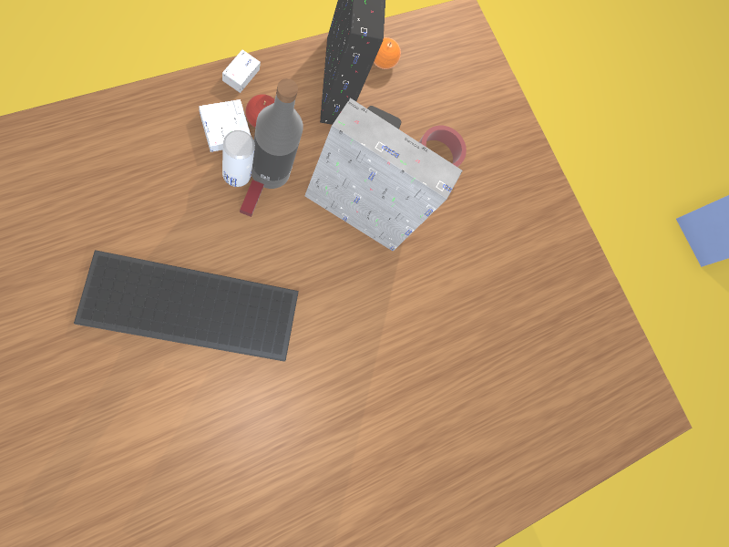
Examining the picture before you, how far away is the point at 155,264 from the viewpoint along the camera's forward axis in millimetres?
1044

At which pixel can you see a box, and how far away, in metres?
(379,177), 0.939 metres

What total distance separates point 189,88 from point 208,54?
76.3cm

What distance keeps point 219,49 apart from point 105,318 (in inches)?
44.68

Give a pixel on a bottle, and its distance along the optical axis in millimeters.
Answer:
[277, 138], 952 millimeters

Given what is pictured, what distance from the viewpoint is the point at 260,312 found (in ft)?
3.49

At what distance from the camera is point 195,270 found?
1.06m

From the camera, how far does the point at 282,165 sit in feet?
3.42

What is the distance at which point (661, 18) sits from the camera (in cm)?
230.6

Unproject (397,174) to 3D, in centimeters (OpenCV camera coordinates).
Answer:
(5.0, -15.0, 90.4)

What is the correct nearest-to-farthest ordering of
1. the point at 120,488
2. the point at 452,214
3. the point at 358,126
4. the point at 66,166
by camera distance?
1. the point at 358,126
2. the point at 120,488
3. the point at 66,166
4. the point at 452,214

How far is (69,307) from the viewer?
1.01m

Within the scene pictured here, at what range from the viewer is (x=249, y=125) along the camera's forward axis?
1.16 metres

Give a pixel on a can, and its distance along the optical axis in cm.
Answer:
(238, 158), 100.2 cm

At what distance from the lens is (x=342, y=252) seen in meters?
1.14

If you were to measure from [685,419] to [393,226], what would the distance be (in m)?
0.74

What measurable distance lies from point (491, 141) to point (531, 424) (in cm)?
59.1

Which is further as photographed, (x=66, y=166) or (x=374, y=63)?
(x=374, y=63)

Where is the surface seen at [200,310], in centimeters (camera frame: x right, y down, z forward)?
(-28.7, 6.4, 104.1)

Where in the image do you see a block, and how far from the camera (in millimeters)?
(251,198), 1110 millimeters

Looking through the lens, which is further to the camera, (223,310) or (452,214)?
(452,214)
